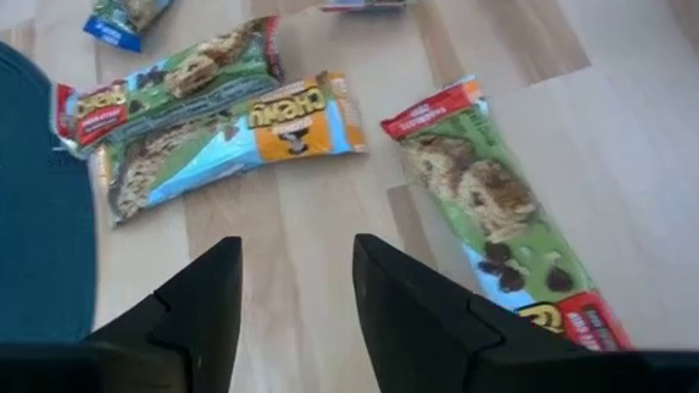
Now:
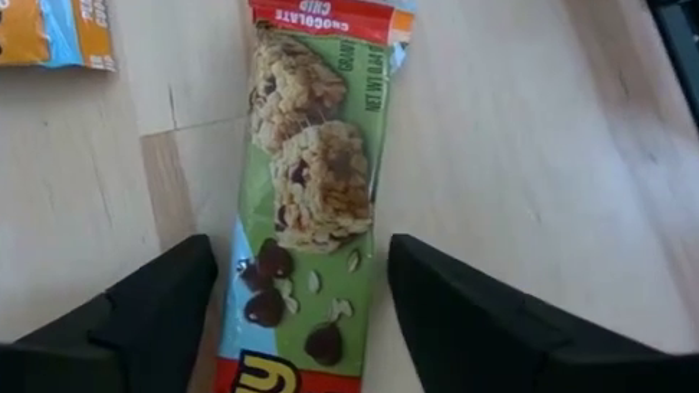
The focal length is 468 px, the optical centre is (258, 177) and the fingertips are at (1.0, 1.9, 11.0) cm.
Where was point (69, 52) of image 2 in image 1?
[344, 144]
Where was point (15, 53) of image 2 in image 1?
[316, 148]
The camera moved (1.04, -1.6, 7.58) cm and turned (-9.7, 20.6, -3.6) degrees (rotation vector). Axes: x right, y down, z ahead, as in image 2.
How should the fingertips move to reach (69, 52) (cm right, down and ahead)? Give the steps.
In image 1: (344, 144)
Lens distortion: small
Corrected for the turn = (344, 144) rotated by (9.7, -20.6, 3.6) degrees = (178, 62)
Disparity in x = 178 - 69 = 109 px
Pixels from centre = 178 - 258 = -80 px
Depth = (focal length * move right - pixels from centre * move ahead) / disparity = (468 * 1.04 - (-80) * 7.58) / 109 = (486.72 - (-606.4)) / 109 = 1093.12 / 109 = 10.0 cm
Right of the camera = (x - centre x) * depth / focal length = (69 - 258) * 10.0 / 468 = -4.0 cm
Down from the camera = (y - centre y) * depth / focal length = (52 - 177) * 10.0 / 468 = -2.7 cm
Offset = (right, down, depth) - fingertips = (-4.0, -2.7, 10.0) - (1.0, 1.9, 11.0) = (-5.0, -4.6, -1.0) cm
If I closed now, would that point be between the fingertips? no
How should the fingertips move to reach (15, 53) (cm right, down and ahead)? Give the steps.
In image 1: (316, 148)
Lens distortion: small
Corrected for the turn = (316, 148) rotated by (9.7, -20.6, 3.6) degrees = (149, 63)
Disparity in x = 149 - 15 = 134 px
Pixels from centre = 149 - 258 = -109 px
Depth = (focal length * move right - pixels from centre * move ahead) / disparity = (468 * 1.04 - (-109) * 7.58) / 134 = (486.72 - (-826.22)) / 134 = 1312.94 / 134 = 9.8 cm
Right of the camera = (x - centre x) * depth / focal length = (15 - 258) * 9.8 / 468 = -5.1 cm
Down from the camera = (y - centre y) * depth / focal length = (53 - 177) * 9.8 / 468 = -2.6 cm
Offset = (right, down, depth) - fingertips = (-5.1, -2.6, 9.8) - (1.0, 1.9, 11.0) = (-6.1, -4.5, -1.2) cm
If I closed now, would that point be between the fingertips? no
